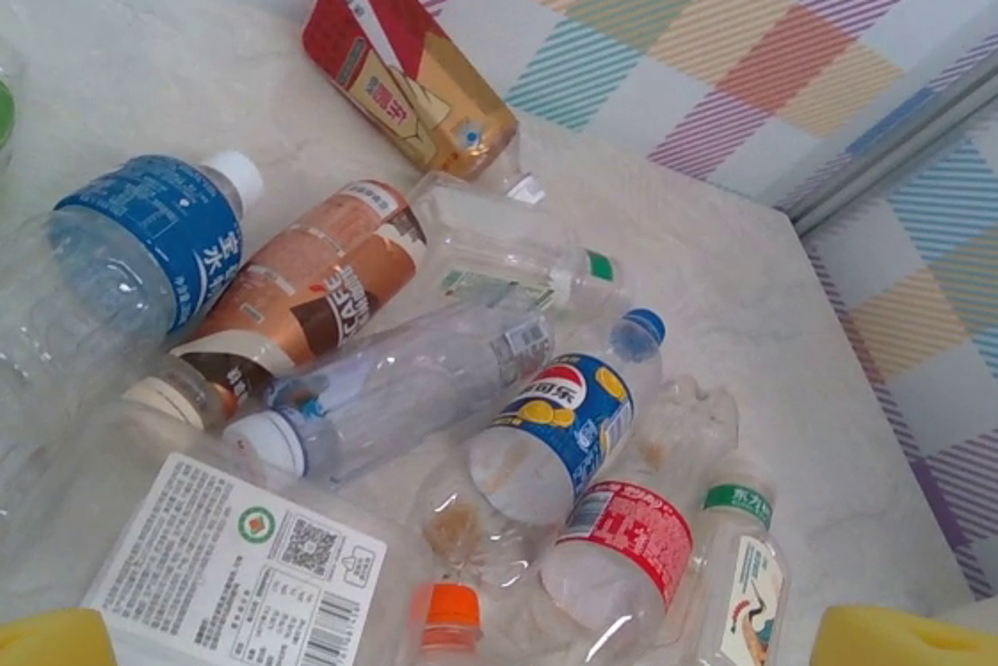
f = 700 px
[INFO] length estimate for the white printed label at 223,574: 85 mm
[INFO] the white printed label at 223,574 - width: 57 mm
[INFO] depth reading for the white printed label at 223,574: 227 mm
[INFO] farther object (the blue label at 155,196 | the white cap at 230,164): The white cap
